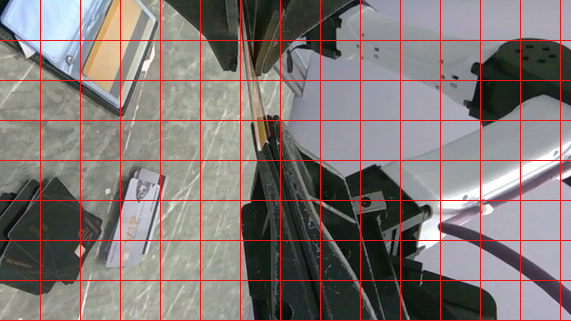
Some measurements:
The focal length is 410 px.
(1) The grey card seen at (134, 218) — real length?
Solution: It's about 99 mm long.
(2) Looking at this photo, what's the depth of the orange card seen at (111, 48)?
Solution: Looks like 347 mm.
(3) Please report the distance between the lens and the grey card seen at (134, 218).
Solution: Roughly 410 mm.
